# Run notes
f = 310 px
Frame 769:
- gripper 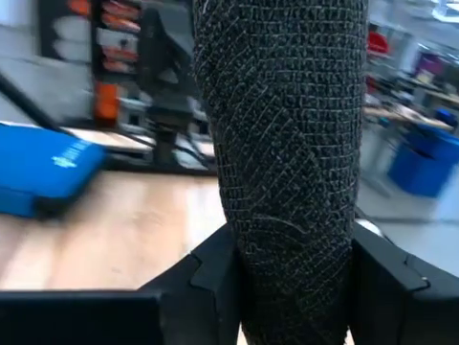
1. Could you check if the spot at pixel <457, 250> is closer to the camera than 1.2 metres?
No.
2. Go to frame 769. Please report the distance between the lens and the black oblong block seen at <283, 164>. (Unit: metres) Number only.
0.07
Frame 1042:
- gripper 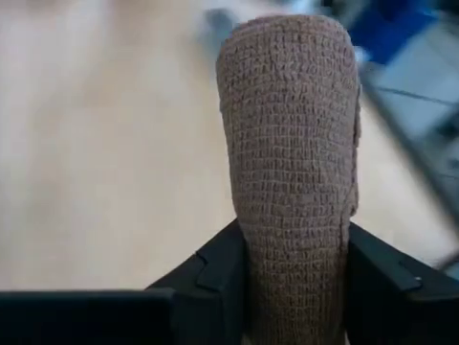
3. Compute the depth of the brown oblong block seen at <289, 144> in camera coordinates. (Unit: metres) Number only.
0.08
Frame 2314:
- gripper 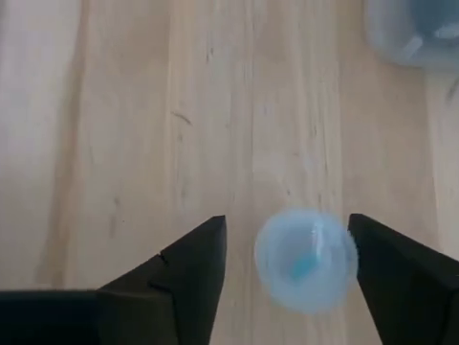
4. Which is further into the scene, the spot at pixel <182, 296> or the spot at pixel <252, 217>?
spot at pixel <252, 217>
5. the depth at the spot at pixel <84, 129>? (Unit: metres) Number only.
0.17
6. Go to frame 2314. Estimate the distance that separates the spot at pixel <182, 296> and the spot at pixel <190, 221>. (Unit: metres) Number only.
0.09
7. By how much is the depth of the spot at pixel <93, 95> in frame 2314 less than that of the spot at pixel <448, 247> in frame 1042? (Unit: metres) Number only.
0.26
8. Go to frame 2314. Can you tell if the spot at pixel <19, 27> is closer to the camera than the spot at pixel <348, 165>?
No.
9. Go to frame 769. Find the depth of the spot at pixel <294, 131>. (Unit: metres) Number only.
0.07
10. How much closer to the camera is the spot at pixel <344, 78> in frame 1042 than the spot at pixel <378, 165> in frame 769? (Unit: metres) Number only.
2.98
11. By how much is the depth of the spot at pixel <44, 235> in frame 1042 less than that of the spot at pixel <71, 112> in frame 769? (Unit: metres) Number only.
2.29
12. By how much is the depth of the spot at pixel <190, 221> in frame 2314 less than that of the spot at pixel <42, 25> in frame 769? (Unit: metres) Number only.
3.34
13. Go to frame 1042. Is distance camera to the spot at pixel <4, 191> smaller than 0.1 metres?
No.
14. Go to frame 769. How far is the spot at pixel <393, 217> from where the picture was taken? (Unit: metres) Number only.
2.49
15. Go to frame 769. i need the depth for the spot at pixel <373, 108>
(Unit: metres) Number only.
2.43
